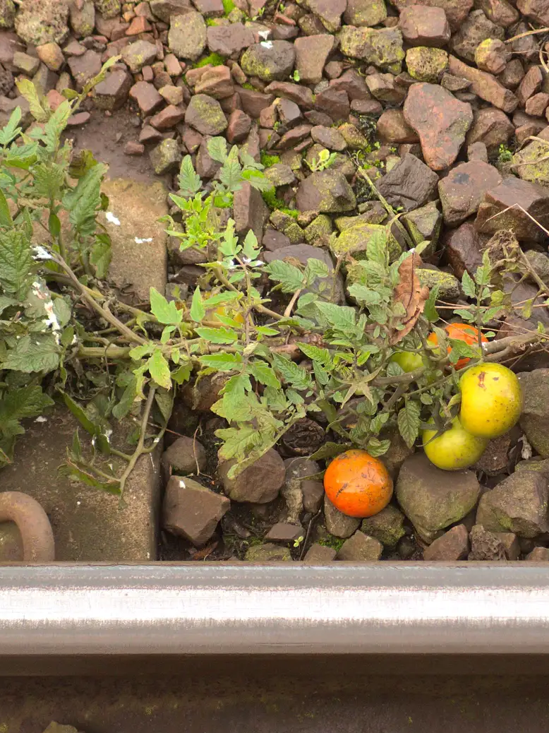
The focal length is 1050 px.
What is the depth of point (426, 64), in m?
3.75
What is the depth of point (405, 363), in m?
2.98
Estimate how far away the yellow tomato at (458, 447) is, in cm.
296.5
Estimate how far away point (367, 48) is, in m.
3.76
